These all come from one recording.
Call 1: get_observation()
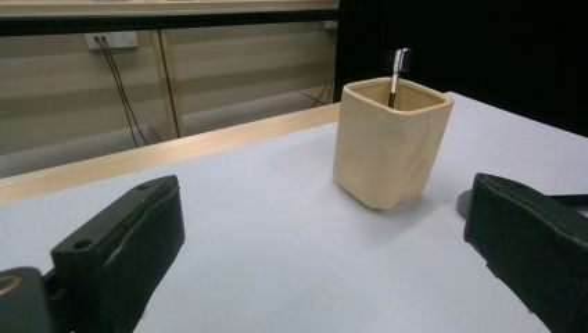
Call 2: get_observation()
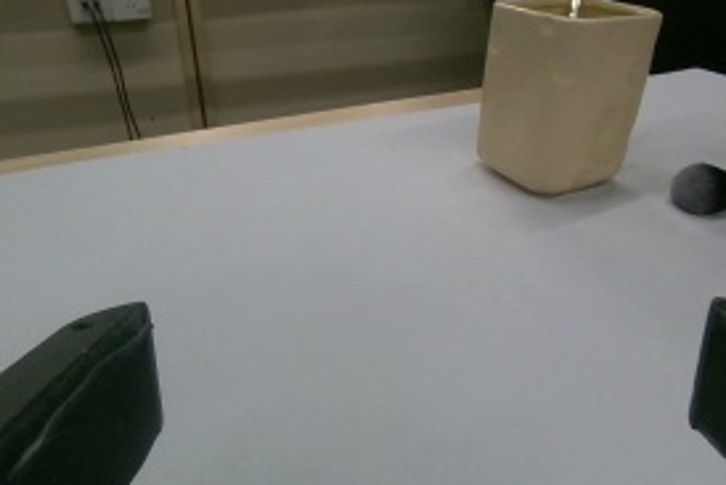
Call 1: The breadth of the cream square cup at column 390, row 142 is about 9.7 cm.
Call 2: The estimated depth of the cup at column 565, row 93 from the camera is 33.1 cm.
